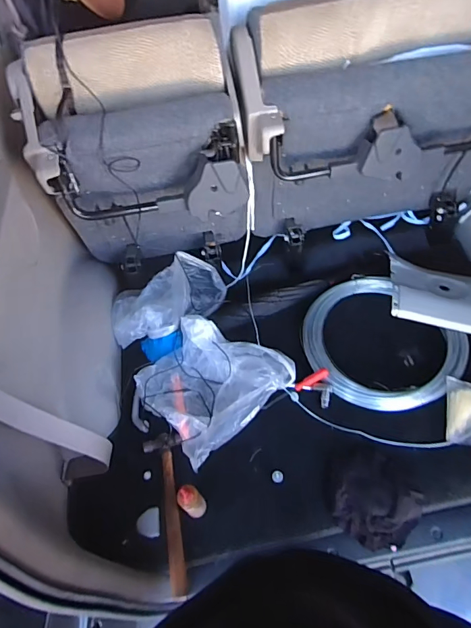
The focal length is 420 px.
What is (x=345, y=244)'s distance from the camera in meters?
1.392

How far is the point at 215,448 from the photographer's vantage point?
95.9cm

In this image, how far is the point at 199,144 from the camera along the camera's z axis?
3.044ft

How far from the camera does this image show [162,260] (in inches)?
51.22

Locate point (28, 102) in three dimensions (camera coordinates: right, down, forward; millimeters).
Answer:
(-445, -453, 891)

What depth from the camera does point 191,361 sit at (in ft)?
3.719

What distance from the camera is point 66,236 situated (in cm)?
117.1

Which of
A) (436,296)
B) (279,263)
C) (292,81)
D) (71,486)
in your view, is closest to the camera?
(292,81)

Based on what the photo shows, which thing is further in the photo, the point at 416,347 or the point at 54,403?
the point at 416,347

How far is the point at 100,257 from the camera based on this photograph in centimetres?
131.0

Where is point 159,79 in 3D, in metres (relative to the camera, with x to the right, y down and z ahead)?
(-0.170, -0.525, 0.930)

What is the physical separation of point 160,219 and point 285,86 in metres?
0.493

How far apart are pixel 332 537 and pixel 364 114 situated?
3.131 feet

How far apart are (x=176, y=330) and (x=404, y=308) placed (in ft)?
2.026

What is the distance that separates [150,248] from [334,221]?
23.62 inches

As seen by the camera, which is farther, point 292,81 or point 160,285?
point 160,285

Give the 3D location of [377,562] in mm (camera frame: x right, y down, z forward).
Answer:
(307, 538, 898)

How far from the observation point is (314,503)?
944mm

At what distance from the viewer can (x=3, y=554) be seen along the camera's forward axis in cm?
47.8

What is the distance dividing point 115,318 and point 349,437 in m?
0.712

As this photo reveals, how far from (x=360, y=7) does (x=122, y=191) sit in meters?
0.664

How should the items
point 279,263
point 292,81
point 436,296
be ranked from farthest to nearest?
point 279,263
point 436,296
point 292,81

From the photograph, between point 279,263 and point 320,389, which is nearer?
point 320,389
